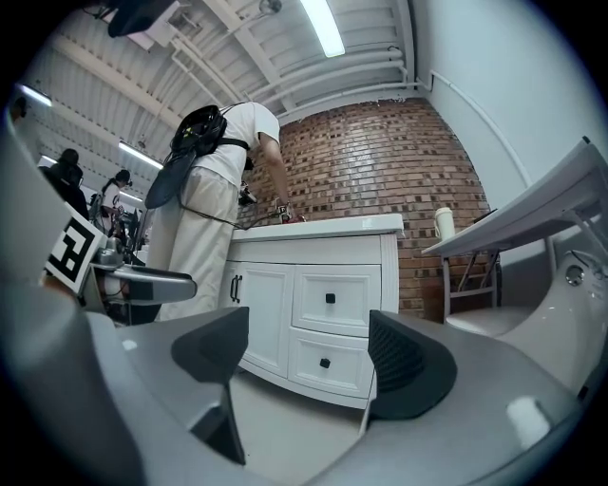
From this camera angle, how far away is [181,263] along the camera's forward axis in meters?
0.432

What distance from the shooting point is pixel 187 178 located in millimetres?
449

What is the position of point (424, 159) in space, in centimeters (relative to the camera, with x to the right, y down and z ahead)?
(84.7, -58.0, 77.1)

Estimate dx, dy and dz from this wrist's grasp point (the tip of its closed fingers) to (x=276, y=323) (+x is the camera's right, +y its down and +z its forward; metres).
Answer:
(-0.099, 0.251, 0.373)

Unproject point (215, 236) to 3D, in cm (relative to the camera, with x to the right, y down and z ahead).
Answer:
(-36.2, -1.6, 51.7)

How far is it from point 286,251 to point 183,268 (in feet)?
1.305

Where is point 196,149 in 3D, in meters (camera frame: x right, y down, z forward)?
(-0.447, -0.372, 0.440)

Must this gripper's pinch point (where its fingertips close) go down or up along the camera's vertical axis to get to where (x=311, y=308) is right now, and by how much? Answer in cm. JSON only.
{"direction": "down", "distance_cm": 17.1}

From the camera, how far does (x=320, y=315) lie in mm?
425

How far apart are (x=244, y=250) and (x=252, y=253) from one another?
0.183ft

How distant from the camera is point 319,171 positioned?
44.50 inches

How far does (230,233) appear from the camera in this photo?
1.921ft

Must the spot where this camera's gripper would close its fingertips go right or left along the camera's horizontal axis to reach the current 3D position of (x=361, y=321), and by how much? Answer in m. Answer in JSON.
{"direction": "right", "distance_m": 0.169}

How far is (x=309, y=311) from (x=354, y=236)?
28.5 cm

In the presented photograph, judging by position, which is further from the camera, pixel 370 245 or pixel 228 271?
pixel 228 271

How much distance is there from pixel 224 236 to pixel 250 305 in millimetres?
307

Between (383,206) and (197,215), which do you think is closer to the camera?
(197,215)

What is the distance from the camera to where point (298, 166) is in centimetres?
125.1

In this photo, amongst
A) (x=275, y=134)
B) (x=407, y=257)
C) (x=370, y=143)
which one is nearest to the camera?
(x=275, y=134)

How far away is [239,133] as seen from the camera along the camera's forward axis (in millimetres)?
557

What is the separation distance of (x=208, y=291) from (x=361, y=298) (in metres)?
0.554

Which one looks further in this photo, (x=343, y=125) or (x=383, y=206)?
(x=343, y=125)

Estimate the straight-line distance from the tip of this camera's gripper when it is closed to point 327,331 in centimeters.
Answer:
37.7

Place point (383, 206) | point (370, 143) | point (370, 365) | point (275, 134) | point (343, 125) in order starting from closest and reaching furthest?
point (370, 365), point (275, 134), point (383, 206), point (370, 143), point (343, 125)

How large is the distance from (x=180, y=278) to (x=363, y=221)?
42.8cm

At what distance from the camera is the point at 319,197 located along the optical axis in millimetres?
1069

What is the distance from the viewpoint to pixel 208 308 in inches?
18.74
